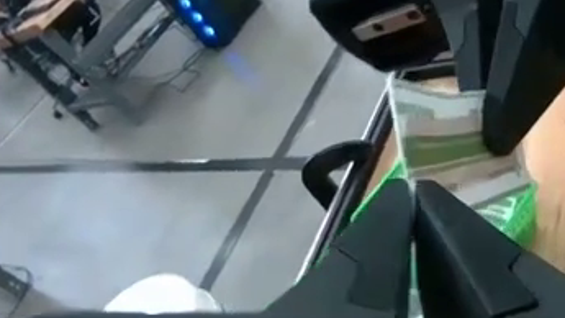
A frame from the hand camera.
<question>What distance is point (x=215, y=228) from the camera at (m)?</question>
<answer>2.33 metres</answer>
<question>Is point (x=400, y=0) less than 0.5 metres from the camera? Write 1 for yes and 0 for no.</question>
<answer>1</answer>
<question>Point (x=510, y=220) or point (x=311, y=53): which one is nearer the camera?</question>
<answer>point (x=510, y=220)</answer>
